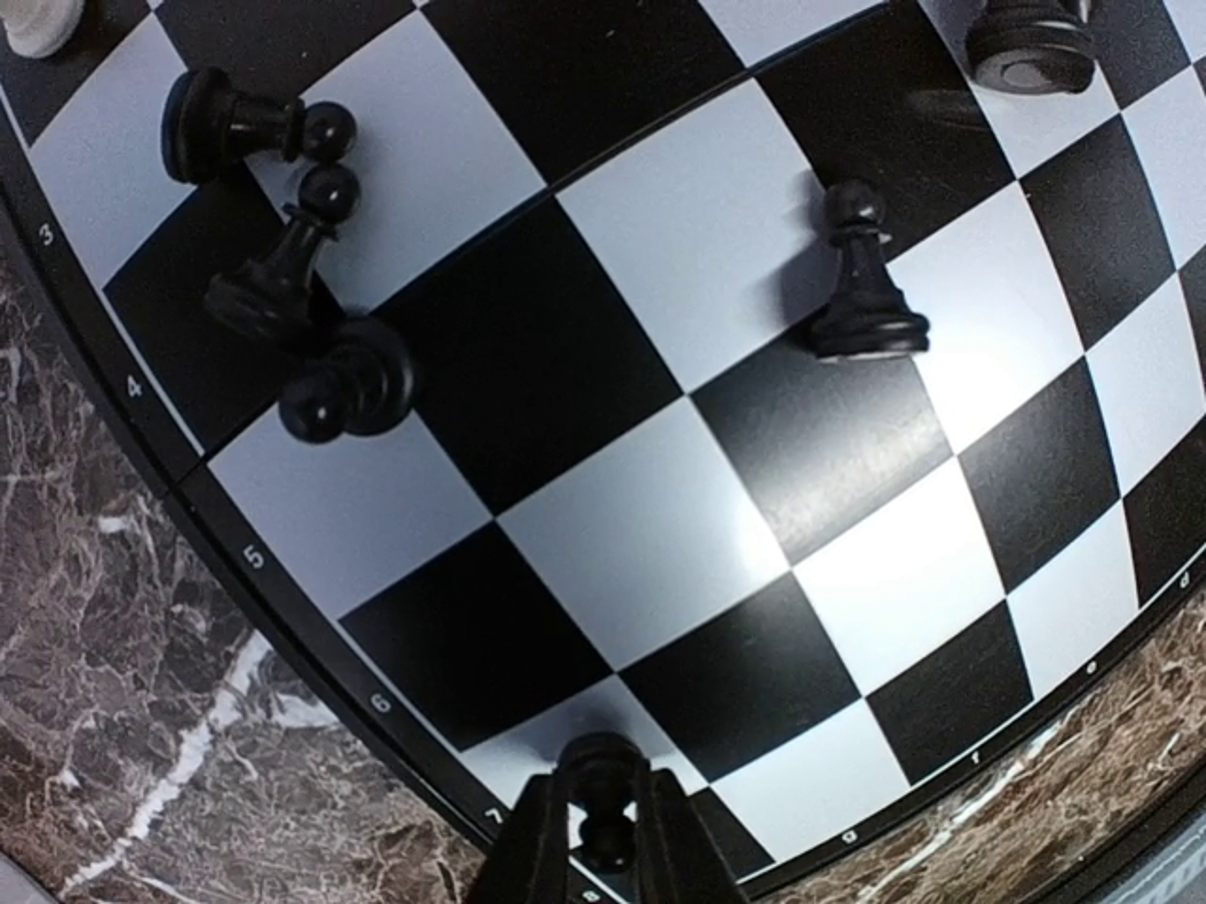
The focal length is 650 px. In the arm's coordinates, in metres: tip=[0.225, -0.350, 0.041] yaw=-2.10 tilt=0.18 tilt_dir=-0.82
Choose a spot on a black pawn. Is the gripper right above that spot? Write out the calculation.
Black pawn: pixel (605, 758)
Spot straight below the gripper: (598, 757)
Error right in the image ≈ 0.001 m
Error up in the image ≈ 0.005 m
Image right, in the arm's axes = (cos(yaw), sin(yaw)) = (cos(-2.10), sin(-2.10)) = (-0.505, -0.863)
Image up, in the arm's axes = (-sin(yaw), cos(yaw)) = (0.863, -0.505)
Move = error right · image right + error up · image up = 0.001 · (-0.505, -0.863) + 0.005 · (0.863, -0.505) = (0.004, -0.003) m
Target = tip + move = (0.225, -0.350) + (0.004, -0.003) = (0.229, -0.353) m
Distance to move = √(0.004² + (-0.003)²) = 0.005 m
Lined up (within 0.02 m)? 0.005 < 0.02, so yes
